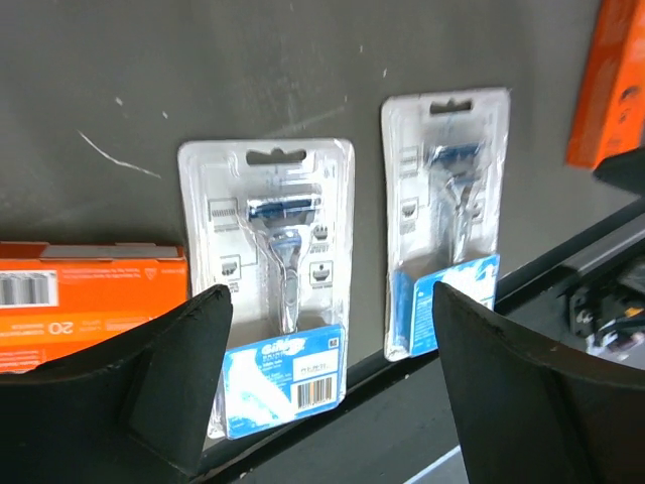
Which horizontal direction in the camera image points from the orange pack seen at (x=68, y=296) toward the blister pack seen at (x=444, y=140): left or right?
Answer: right
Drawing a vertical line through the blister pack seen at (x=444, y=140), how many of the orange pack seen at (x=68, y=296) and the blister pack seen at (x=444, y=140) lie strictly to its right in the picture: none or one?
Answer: none
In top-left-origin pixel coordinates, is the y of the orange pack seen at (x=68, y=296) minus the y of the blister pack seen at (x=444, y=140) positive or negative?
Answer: positive
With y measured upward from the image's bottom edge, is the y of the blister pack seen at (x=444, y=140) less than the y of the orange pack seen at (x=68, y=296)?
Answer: no
